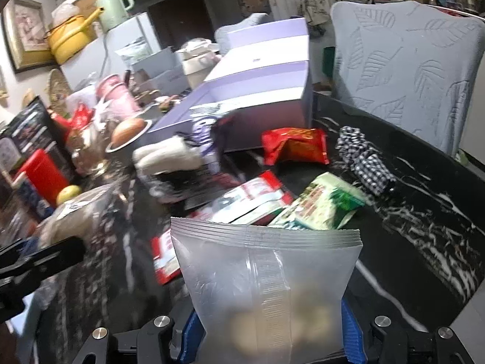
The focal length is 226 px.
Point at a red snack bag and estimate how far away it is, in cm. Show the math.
Position in the image: (295, 145)
Opposite edges: (262, 146), (326, 145)
Span in pixels = √((326 − 262)² + (146 − 145)²) = 64 px
Real span ≈ 6.7 cm
Depth = focal length × real span / span in pixels = 226 × 6.7 / 64 = 23.7 cm
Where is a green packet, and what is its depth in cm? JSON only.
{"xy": [321, 200], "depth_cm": 17.7}
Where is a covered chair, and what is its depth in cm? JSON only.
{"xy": [409, 71], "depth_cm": 36.7}
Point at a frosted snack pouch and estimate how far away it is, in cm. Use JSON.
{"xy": [262, 289], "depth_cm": 8.4}
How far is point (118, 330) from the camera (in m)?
0.150
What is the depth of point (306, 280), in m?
0.089
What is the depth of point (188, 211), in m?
0.228
